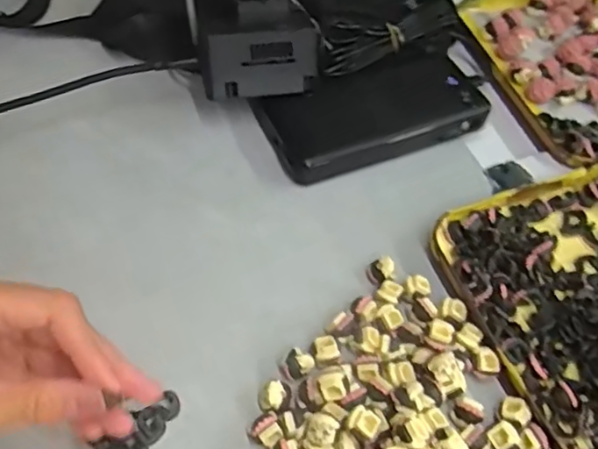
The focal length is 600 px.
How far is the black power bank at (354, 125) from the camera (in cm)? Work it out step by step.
Opposite edges: (270, 145), (469, 82)
True span ≈ 15.2 cm
Apparent span = sqrt((469 - 270)^2 + (145 - 82)^2) = 209 px
Distance from the camera = focal length * true span / apparent span = 600 * 15.2 / 209 = 43.6 cm
